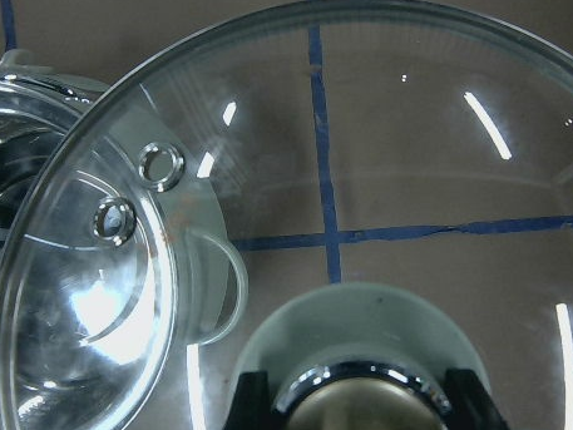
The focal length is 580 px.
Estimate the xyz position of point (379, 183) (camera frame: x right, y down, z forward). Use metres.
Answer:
(0.071, -0.024, 0.441)

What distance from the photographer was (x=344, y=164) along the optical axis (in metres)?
0.443

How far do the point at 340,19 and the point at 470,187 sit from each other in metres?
0.269

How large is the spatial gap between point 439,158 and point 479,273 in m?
0.093

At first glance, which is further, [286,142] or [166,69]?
[286,142]

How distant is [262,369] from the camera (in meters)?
0.155

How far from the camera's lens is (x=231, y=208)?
452mm

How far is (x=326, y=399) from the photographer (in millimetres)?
131

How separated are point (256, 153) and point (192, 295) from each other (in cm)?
12.6

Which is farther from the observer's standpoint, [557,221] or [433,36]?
[557,221]

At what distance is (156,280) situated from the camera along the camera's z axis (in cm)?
35.2

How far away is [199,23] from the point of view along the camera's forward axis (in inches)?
17.67

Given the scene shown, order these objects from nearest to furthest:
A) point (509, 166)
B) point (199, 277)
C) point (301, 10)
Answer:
point (301, 10), point (199, 277), point (509, 166)

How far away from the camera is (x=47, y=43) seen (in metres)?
0.466

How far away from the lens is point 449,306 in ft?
1.454

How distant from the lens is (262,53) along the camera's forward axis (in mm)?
207

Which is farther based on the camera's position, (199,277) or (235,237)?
(235,237)

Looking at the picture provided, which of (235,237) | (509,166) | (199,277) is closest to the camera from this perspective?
(199,277)

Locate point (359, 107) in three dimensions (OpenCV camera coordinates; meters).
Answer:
(0.055, -0.081, 0.435)

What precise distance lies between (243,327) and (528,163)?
0.789 feet

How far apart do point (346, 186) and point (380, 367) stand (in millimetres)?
317

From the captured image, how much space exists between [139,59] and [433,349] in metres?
0.377

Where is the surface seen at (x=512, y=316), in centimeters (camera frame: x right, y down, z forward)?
(17.1, 7.7, 43.8)
